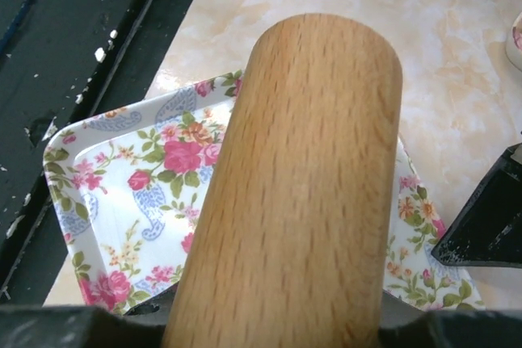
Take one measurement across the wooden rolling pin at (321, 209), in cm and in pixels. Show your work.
Actual size ≈ 4.3 cm
Opposite edges: (206, 197), (388, 217)
Size in pixels = √((388 − 206)² + (217 − 197)²) = 183 px
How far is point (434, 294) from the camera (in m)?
0.227
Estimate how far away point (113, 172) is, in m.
0.224
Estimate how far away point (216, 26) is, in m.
0.257
